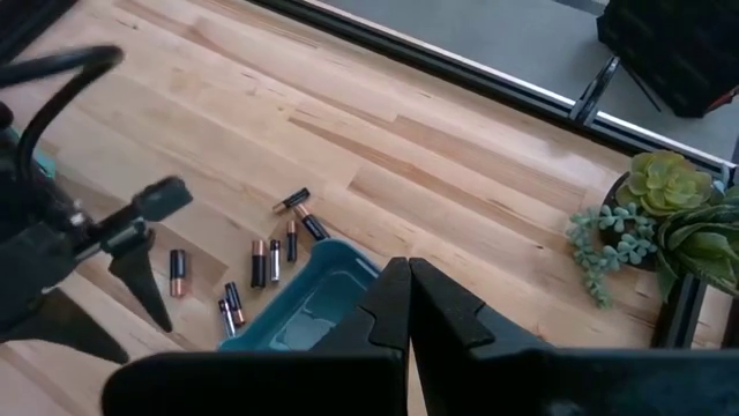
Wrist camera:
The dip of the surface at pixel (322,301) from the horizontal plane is 10 degrees.
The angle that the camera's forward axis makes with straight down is 22 degrees.
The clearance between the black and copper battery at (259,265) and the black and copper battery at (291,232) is 0.021 m.
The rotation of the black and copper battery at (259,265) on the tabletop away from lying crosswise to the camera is 87 degrees.
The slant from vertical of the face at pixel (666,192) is 74 degrees.
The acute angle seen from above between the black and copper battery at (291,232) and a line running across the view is 85 degrees.
